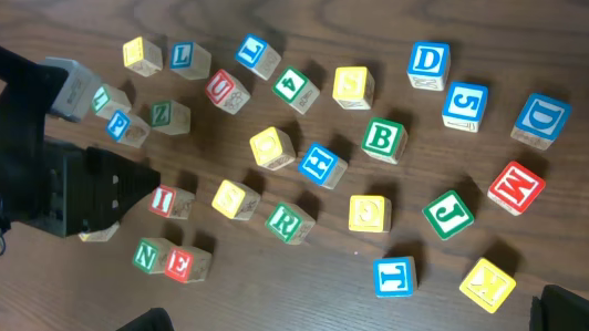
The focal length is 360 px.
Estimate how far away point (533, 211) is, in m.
0.290
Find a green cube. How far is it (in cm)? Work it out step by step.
Location: (384, 141)
Edges: (366, 134), (404, 146)
Size in pixels = sqrt((404 - 366)^2 + (146 - 134)^2) = 40 px
Actual size: about 3.6 cm
Distance = focal length * actual size / size in pixels = 360 * 3.6 / 40 = 32.4 cm
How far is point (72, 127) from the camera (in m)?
0.489
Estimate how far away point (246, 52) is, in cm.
36.9
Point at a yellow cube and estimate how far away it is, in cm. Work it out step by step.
Location: (487, 285)
Edges: (475, 301), (499, 269)
Size in pixels = sqrt((499 - 475)^2 + (301 - 269)^2) = 40 px
Actual size: about 3.0 cm
Distance = focal length * actual size / size in pixels = 360 * 3.0 / 40 = 27.0 cm
